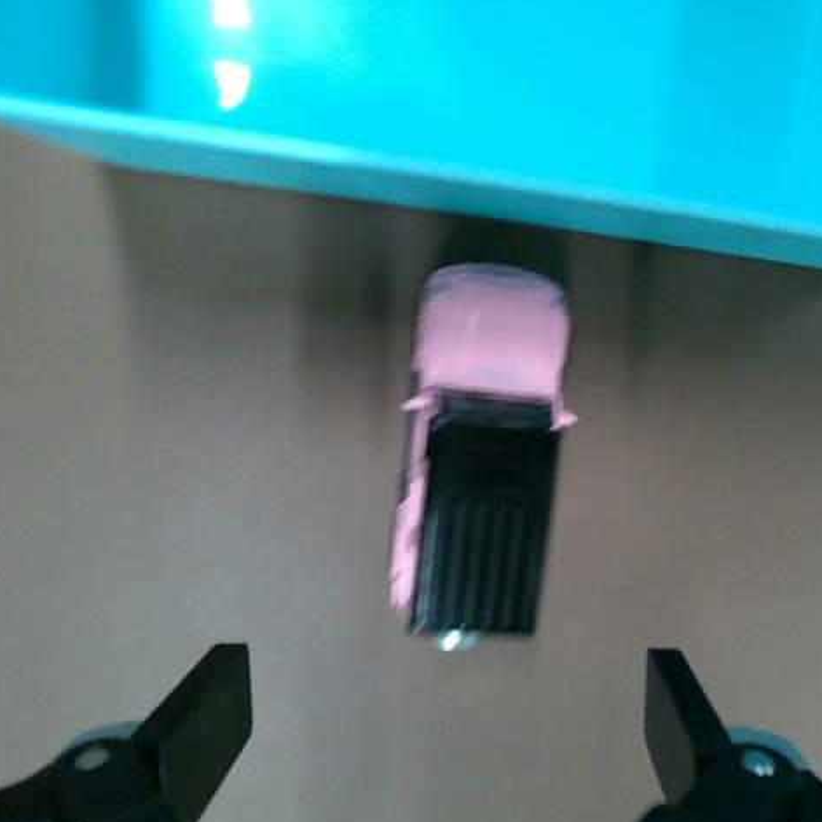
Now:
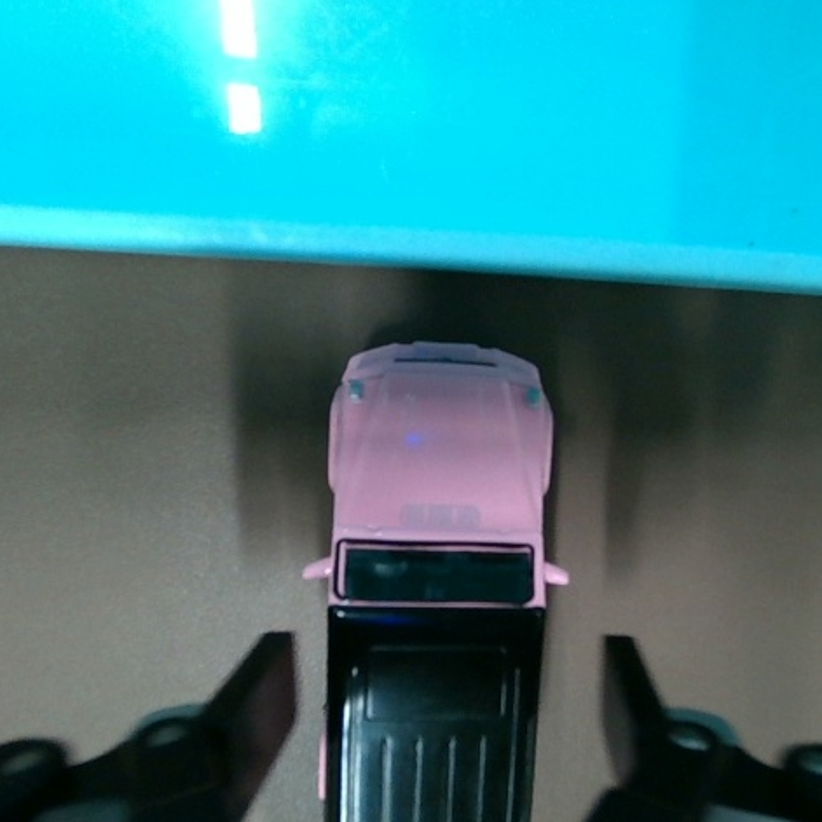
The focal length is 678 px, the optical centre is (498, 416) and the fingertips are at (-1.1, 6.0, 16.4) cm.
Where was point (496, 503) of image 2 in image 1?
[530, 371]
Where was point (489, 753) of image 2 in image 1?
[526, 514]
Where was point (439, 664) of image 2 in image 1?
[495, 459]
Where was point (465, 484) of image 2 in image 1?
[512, 356]
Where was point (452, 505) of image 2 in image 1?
[503, 369]
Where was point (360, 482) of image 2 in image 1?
[447, 350]
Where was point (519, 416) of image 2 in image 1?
[548, 316]
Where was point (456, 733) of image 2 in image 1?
[506, 500]
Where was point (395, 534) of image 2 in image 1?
[467, 385]
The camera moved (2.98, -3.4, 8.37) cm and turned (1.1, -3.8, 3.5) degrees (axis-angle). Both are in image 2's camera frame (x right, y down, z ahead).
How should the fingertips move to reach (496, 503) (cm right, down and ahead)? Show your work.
Same point in image 1: (530, 371)
Lens distortion: small
Corrected for the turn = (530, 371) rotated by (-1.1, 3.8, -3.5) degrees = (573, 381)
Parallax in y = 381 − 503 = -122 px
Pixels from centre = 381 − 416 = -35 px
Depth = (focal length × move down − pixels from centre × move ahead) / parallax = (678 × (-3.4) − (-35) × 8.37) / (-122) = (-2305.2 − (-292.95)) / (-122) = -2012.25 / (-122) = 16.5 cm
Right of the camera = (x − centre x) × depth / focal length = (496 − 498) × 16.5 / 678 = 0.0 cm
Down from the camera = (y − centre y) × depth / focal length = (503 − 416) × 16.5 / 678 = 2.1 cm
Offset = (right, down, depth) − fingertips = (0.0, 2.1, 16.5) − (-1.1, 6.0, 16.4) = (1.1, -3.9, 0.1) cm
Would closing now pinch that exact spot? no
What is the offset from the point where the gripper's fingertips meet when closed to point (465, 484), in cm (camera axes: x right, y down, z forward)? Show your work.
Same point in image 1: (512, 356)
Lens distortion: small
Corrected for the turn = (512, 356) rotated by (-1.1, 3.8, -3.5) degrees = (554, 367)
Parallax in y = 367 − 484 = -117 px
Pixels from centre = 367 − 416 = -49 px
Depth = (focal length × move down − pixels from centre × move ahead) / parallax = (678 × (-3.4) − (-49) × 8.37) / (-117) = (-2305.2 − (-410.13)) / (-117) = -1895.07 / (-117) = 16.2 cm
Right of the camera = (x − centre x) × depth / focal length = (465 − 498) × 16.2 / 678 = -0.8 cm
Down from the camera = (y − centre y) × depth / focal length = (484 − 416) × 16.2 / 678 = 1.6 cm
Offset = (right, down, depth) − fingertips = (-0.8, 1.6, 16.2) − (-1.1, 6.0, 16.4) = (0.3, -4.4, -0.2) cm
Would closing now pinch that exact spot? no
